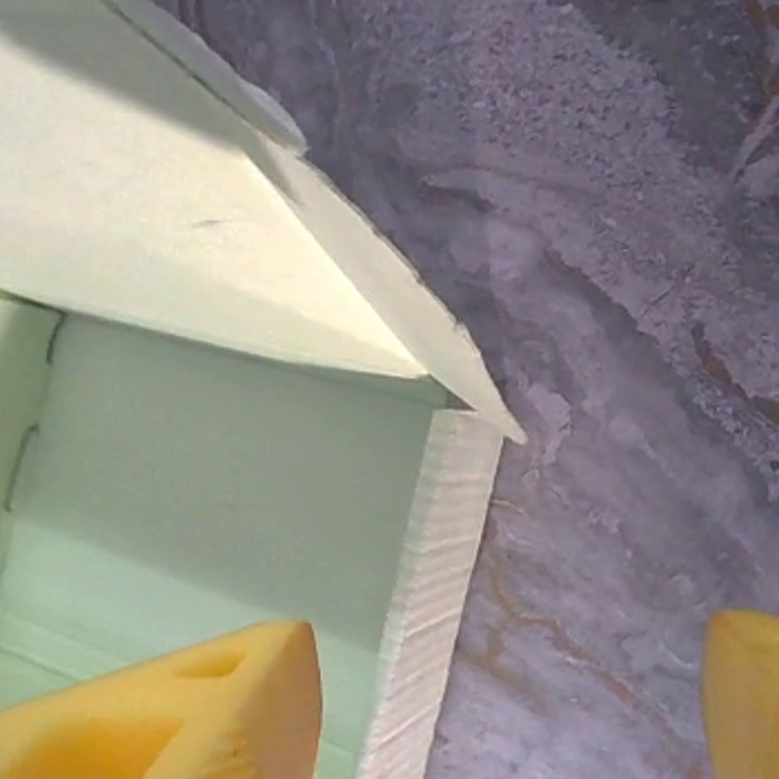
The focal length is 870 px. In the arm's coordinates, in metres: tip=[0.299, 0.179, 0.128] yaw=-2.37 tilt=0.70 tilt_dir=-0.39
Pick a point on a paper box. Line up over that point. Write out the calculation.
Paper box: at (194, 417)
Where the gripper would land: (665, 571)
Offset right in the image ≈ -0.129 m
Offset up in the image ≈ 0.041 m
Image right, in the arm's axes = (cos(yaw), sin(yaw)) = (cos(-2.37), sin(-2.37)) = (-0.717, -0.697)
Image up, in the arm's axes = (-sin(yaw), cos(yaw)) = (0.697, -0.717)
Move = offset right × image right + offset up × image up = -0.129 × (-0.717, -0.697) + 0.041 × (0.697, -0.717) = (0.121, 0.061) m
Target = tip + move = (0.299, 0.179) + (0.121, 0.061) = (0.420, 0.240) m
Distance to move = √(0.121² + 0.061²) = 0.136 m
Lined up already (within 0.02 m)? 0.136 ≥ 0.02, so no
